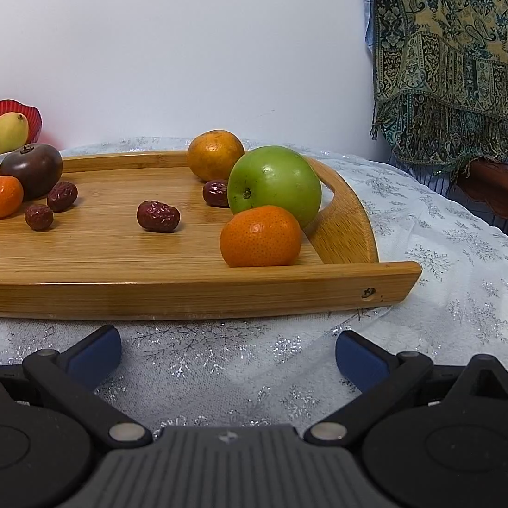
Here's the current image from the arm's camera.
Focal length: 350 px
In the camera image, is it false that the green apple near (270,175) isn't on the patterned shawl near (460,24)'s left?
yes
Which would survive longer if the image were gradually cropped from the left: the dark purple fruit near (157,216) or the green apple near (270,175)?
the green apple
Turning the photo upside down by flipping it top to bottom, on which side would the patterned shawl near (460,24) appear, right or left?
right
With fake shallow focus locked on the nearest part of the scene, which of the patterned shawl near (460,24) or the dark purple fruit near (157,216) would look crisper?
the dark purple fruit
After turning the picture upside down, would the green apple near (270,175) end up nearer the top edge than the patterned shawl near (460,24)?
yes
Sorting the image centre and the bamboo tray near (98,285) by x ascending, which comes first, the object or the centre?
the object
